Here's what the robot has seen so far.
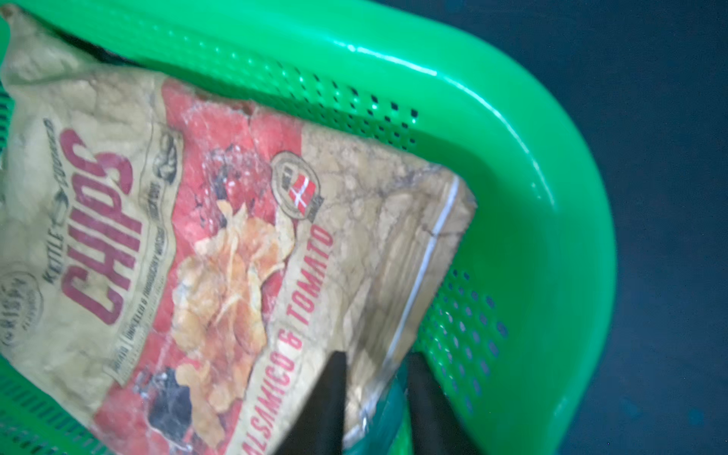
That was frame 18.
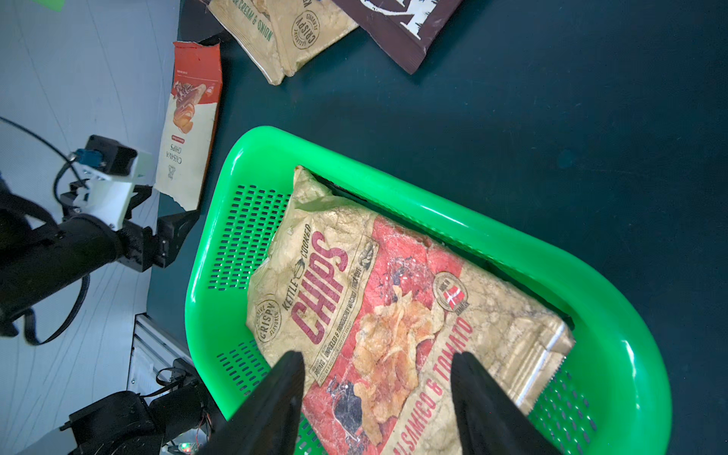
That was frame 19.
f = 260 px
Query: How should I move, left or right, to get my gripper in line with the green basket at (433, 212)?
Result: Right.
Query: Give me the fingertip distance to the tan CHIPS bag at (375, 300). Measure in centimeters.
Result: 13.9 cm.
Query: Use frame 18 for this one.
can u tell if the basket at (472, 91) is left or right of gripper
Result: Right.
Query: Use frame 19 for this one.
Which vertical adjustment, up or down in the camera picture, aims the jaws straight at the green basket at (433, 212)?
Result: Up.
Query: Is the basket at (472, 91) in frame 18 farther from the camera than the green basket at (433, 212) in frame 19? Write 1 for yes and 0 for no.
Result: 0
